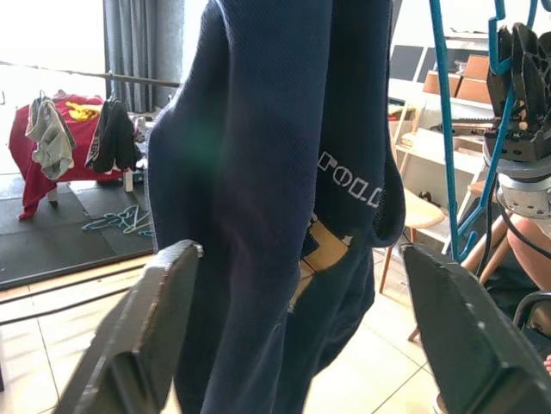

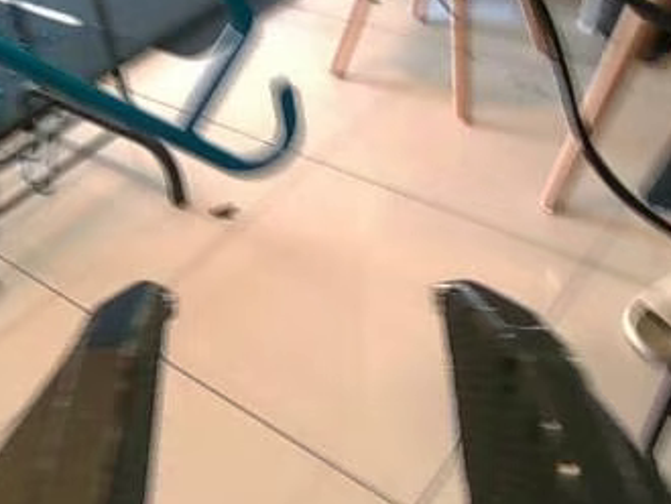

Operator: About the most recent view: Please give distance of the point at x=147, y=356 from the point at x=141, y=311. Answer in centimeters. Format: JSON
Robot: {"value_cm": 0.8}
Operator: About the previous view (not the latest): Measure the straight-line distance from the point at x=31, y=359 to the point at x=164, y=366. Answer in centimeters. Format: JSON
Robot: {"value_cm": 130.3}
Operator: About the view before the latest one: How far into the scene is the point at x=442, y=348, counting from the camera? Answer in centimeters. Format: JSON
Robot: {"value_cm": 8.5}
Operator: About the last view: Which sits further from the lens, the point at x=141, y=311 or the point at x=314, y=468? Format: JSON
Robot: {"value": "point at x=314, y=468"}
